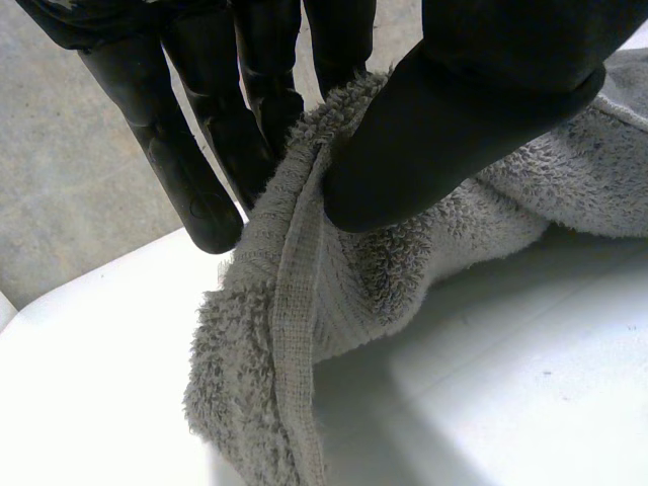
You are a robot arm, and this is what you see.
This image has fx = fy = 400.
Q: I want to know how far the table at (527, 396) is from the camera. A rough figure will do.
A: 15cm
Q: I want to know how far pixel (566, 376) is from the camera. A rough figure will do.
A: 16cm
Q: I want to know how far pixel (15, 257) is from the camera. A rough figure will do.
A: 58cm
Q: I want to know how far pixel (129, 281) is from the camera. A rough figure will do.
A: 51cm
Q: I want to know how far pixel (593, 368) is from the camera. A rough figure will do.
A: 15cm
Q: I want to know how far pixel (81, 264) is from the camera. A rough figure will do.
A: 61cm
